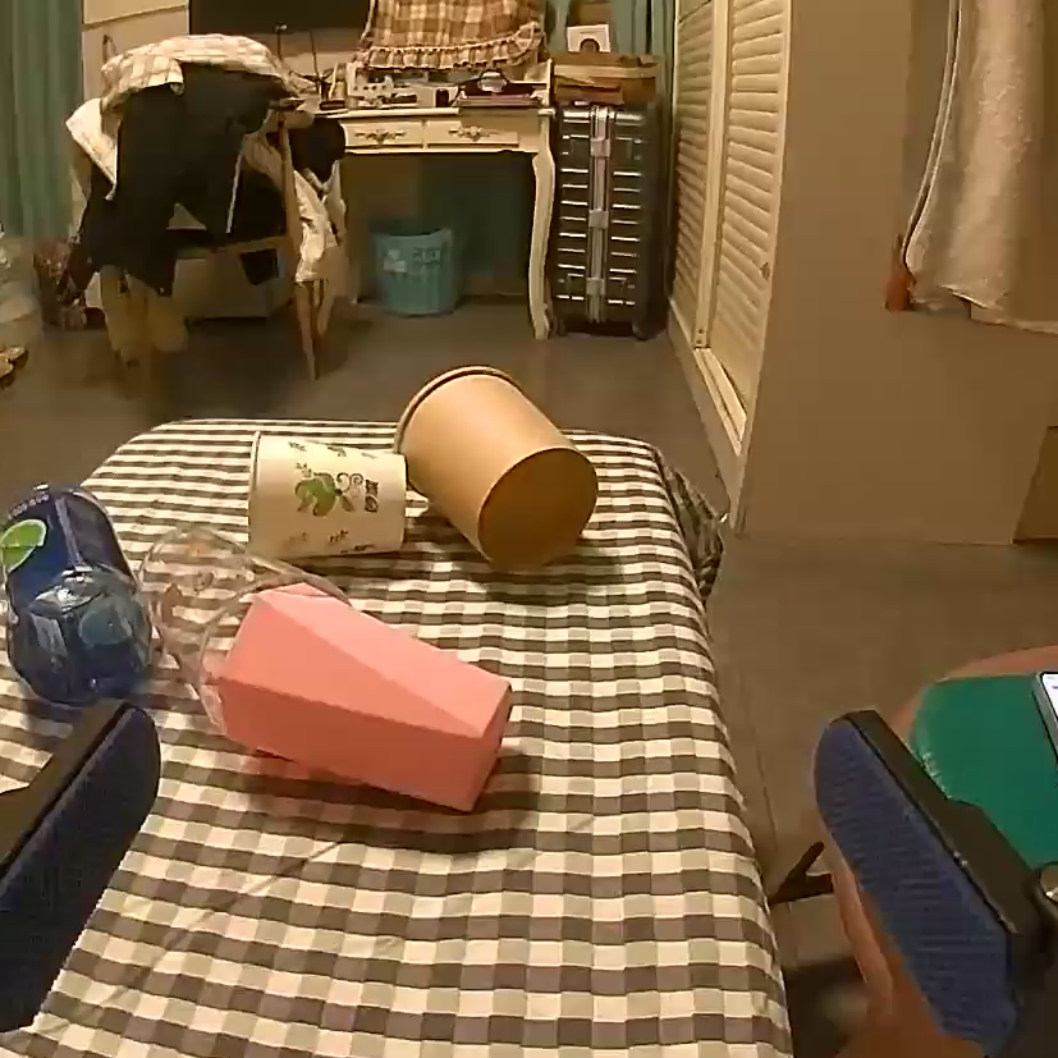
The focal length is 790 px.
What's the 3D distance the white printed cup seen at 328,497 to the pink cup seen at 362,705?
Close to 16.1 cm.

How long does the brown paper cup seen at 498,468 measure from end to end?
Somewhere around 12.0 cm.

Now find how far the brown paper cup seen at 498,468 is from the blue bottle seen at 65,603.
21.1 cm or so.

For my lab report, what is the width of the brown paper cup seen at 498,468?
Just about 7.6 cm.

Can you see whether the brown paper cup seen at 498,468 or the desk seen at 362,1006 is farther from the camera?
I'd go with the brown paper cup.

